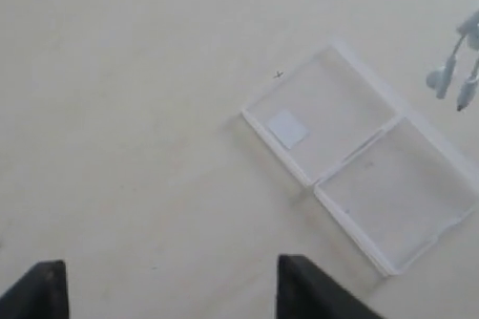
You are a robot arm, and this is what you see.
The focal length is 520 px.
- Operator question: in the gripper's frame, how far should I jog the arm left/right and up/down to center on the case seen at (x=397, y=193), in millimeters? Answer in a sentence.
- The sideways and vertical offset from the gripper's axis to the case seen at (x=397, y=193) is 195 millimetres right and 110 millimetres down.
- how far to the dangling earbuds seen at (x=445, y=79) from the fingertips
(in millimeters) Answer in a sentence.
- The dangling earbuds seen at (x=445, y=79) sit 434 millimetres from the gripper's fingertips.
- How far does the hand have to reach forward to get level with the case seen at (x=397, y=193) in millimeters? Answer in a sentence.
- The approach depth from the fingertips to the case seen at (x=397, y=193) is about 299 millimetres.
